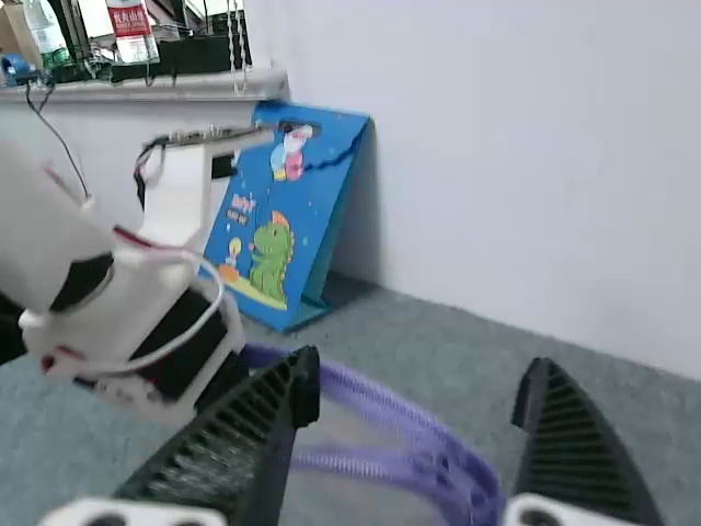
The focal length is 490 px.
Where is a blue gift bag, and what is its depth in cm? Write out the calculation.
Position in the image: (287, 219)
Edges: (256, 319), (305, 107)
Size in pixels = sqrt((305 - 256)^2 + (319 - 107)^2) = 218 px
Real size: about 25.4 cm
Distance from the camera = focal length * real size / size in pixels = 490 * 25.4 / 218 = 57.1 cm
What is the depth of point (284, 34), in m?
0.57
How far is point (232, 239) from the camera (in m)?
0.63
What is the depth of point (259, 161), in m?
0.61
